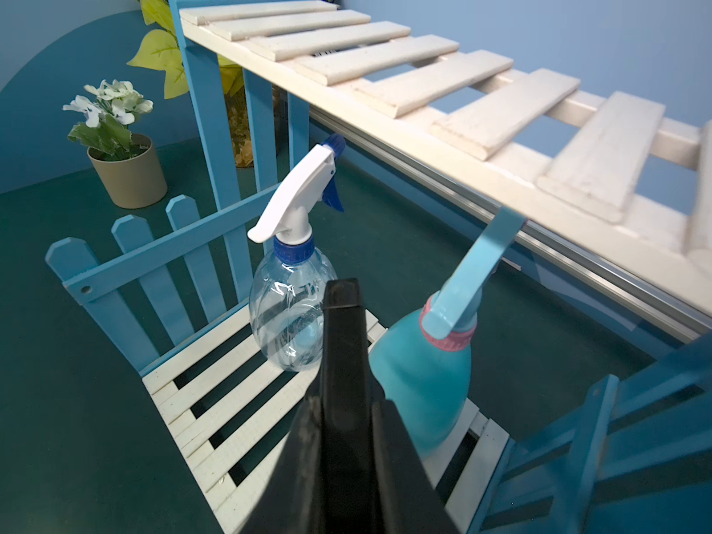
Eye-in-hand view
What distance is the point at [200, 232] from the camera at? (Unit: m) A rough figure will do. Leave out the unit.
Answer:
0.23
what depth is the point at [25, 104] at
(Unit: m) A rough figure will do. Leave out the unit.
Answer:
0.40
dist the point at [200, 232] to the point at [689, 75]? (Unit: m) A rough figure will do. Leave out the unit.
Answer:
0.49
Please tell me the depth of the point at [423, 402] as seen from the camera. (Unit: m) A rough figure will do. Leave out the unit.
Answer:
0.21
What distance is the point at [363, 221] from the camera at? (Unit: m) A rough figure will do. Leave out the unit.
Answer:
0.49
